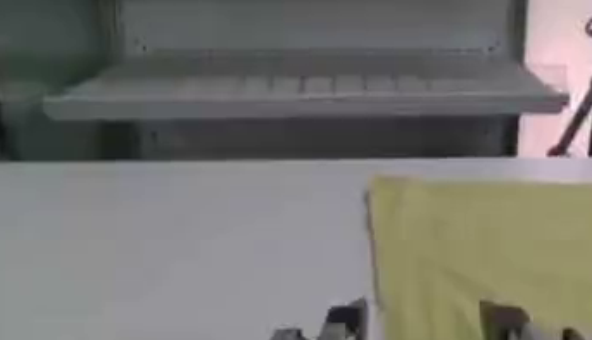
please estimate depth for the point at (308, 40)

1.31 meters

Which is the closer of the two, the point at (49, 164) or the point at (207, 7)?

The point at (49, 164)

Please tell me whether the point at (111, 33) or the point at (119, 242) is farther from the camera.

The point at (111, 33)

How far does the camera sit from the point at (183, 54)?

1.32 meters

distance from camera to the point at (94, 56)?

1.25 meters

